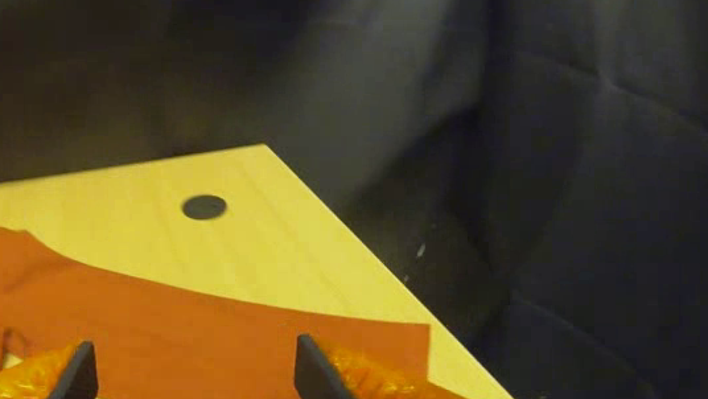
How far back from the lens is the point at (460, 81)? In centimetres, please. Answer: around 67 cm
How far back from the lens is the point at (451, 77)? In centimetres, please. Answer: around 66 cm
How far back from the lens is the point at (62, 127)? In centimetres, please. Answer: around 44 cm
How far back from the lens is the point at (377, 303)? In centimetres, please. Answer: around 39 cm
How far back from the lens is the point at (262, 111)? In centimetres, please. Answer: around 60 cm
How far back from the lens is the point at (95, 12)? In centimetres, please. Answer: around 37 cm
